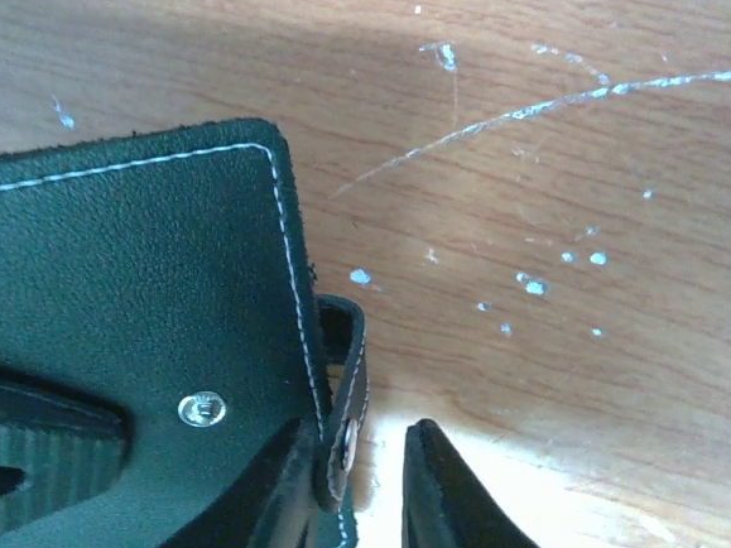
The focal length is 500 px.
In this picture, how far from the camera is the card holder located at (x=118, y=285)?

Close to 76 mm.

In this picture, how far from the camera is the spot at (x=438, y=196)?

Close to 118 mm.

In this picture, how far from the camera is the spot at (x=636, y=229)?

Close to 110 mm.

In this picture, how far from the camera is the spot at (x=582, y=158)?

Close to 111 mm.

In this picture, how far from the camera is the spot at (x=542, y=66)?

Close to 110 mm.

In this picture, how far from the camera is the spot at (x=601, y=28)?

Close to 107 mm.

